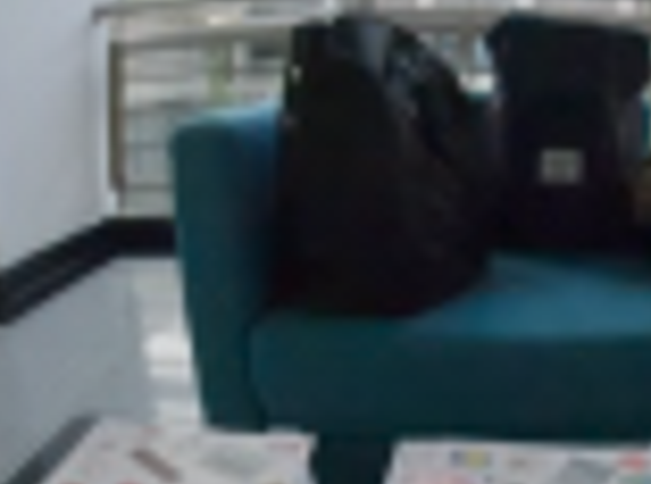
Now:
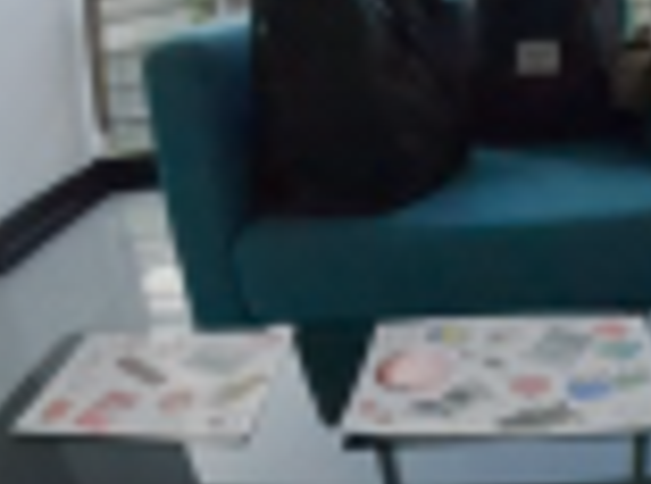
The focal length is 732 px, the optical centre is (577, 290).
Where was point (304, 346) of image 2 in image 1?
[319, 454]
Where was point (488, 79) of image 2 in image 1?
[511, 186]
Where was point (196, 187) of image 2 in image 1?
[215, 276]
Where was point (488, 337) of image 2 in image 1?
[510, 463]
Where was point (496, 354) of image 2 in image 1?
[518, 481]
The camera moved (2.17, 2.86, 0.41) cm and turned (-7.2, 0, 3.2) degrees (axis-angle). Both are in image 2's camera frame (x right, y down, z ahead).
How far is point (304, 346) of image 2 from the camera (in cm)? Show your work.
In image 1: (319, 454)
Lens distortion: too large to triangulate
Estimated depth ≈ 54.0 cm
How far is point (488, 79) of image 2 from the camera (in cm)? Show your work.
In image 1: (511, 186)
Lens distortion: too large to triangulate
Estimated depth ≈ 120.1 cm
